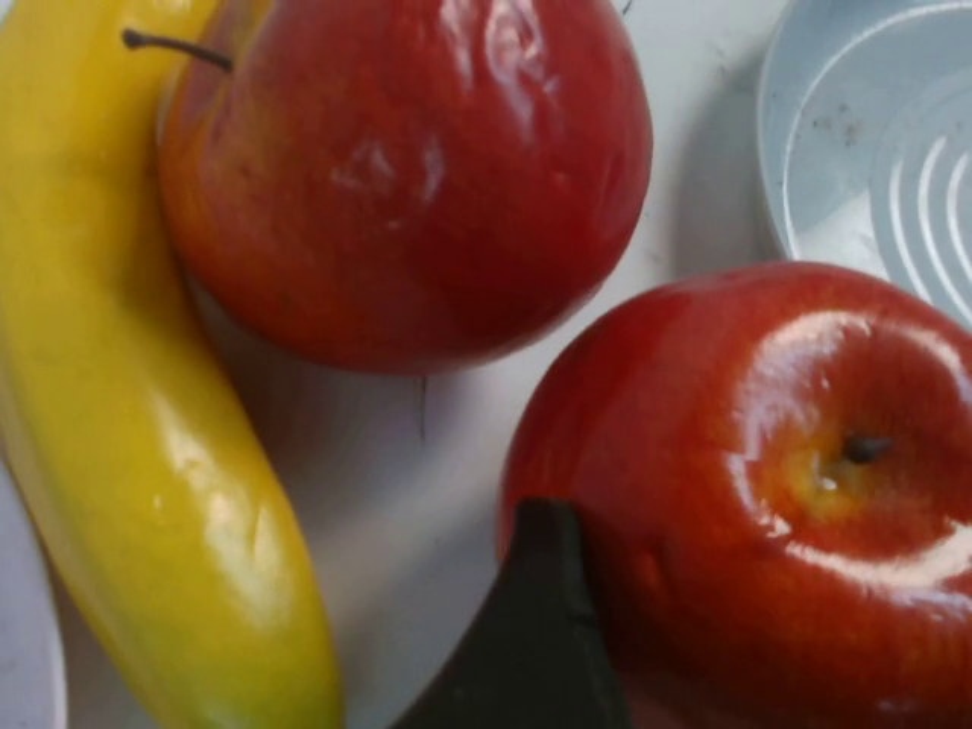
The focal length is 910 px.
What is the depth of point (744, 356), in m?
0.109
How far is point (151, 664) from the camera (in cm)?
13.5
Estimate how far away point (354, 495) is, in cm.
17.0
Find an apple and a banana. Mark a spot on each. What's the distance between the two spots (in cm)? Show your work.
Apple: at (403, 183), depth ≈ 12.2 cm
Banana: at (157, 501), depth ≈ 13.6 cm
Gap in the image plane ≈ 5.8 cm
Depth gap = 13.6 - 12.2 = 1.4 cm
Total distance = √(gap in the image plane² + depth gap²) = √(5.8² + 1.4²) = 6.0 cm
